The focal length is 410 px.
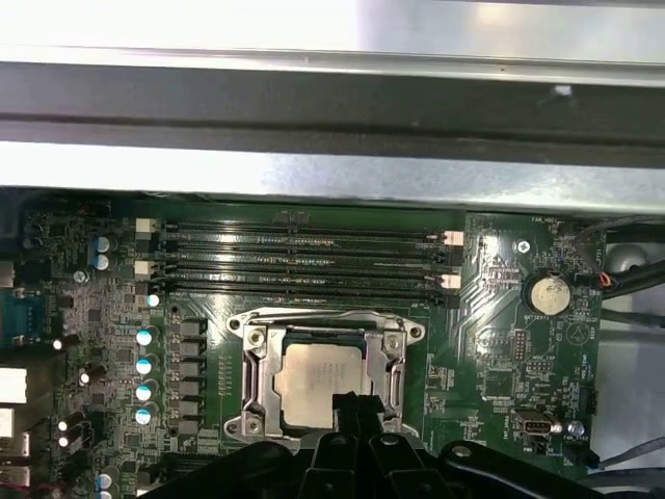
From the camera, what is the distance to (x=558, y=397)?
0.713ft

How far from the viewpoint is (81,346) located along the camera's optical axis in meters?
0.219

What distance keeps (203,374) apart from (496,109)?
20.2 cm

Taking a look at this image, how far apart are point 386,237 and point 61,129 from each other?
0.164 meters

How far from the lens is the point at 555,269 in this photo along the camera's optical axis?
21.2 centimetres

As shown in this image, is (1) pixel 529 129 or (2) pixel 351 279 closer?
(1) pixel 529 129

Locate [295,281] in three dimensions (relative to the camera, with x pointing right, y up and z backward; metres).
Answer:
(-0.019, -0.014, -0.214)

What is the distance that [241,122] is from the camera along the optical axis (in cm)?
6.3

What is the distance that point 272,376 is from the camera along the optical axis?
0.212 m

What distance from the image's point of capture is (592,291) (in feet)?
0.702

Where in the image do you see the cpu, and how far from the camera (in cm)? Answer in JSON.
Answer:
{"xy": [323, 384], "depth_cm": 21.0}

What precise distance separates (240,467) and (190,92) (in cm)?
8.7

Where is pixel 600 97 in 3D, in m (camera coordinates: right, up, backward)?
(0.040, 0.024, -0.061)

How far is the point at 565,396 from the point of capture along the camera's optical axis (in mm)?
217

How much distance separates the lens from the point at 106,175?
0.210 feet

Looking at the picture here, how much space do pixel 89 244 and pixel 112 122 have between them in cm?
18.0
